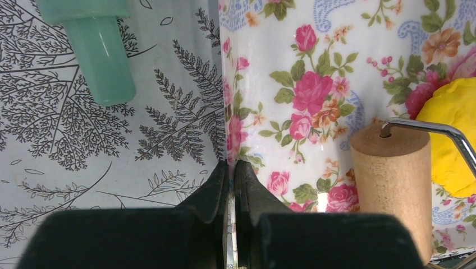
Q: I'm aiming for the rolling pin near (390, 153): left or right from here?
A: Right
